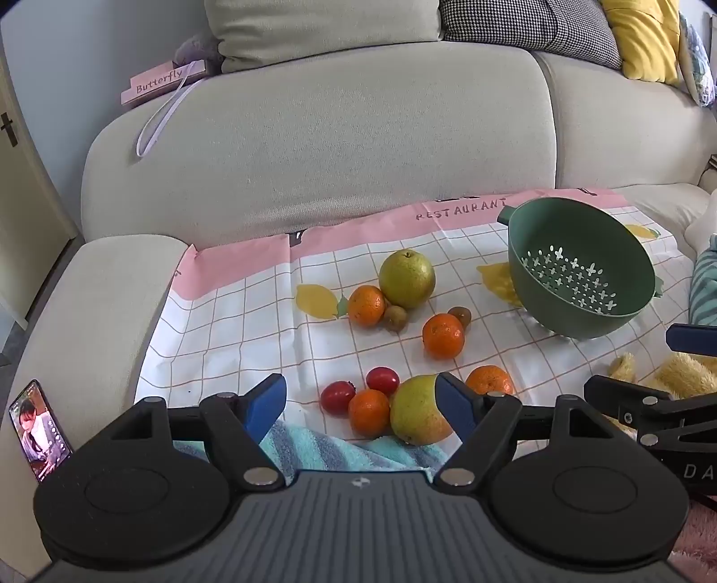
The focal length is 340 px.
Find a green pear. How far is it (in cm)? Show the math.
Location: (407, 276)
Edges: (391, 254), (422, 303)
Span in pixels = sqrt((422 - 391)**2 + (303 - 254)**2) = 58 px
True span ~ 6.3 cm
Distance from the camera = focal length * true span / span in pixels = 340 * 6.3 / 58 = 36.9 cm
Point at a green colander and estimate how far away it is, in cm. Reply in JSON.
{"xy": [583, 276], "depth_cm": 38.4}
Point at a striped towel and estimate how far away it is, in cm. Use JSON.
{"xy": [295, 448], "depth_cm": 21.6}
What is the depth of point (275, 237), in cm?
52.3
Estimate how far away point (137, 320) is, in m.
0.390
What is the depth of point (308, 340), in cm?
36.7
